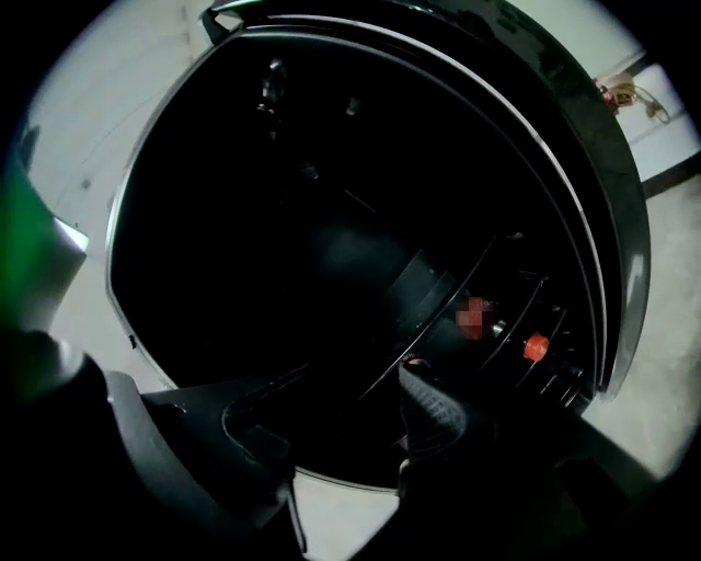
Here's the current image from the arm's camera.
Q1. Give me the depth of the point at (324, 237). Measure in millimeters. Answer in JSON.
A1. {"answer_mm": 393}

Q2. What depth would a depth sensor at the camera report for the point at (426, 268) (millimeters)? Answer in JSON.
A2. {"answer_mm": 379}

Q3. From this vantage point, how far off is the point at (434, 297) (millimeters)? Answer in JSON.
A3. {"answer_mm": 367}

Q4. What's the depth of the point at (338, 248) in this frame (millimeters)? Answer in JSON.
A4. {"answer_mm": 395}

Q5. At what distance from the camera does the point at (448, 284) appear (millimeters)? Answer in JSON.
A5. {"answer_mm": 359}

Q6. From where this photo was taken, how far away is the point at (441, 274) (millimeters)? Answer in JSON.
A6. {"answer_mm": 373}

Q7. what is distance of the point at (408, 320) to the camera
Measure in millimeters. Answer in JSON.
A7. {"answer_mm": 391}

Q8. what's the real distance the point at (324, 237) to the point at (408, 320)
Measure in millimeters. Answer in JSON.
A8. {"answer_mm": 287}

